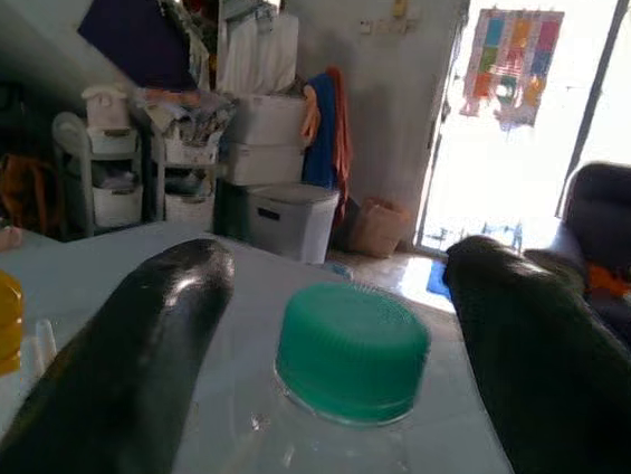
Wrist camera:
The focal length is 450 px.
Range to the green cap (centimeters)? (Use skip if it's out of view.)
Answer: 8.2
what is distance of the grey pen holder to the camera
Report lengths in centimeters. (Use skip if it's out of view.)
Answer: skip
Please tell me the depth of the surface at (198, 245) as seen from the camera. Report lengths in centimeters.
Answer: 8.8
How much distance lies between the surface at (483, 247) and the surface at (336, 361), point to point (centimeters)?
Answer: 3.6
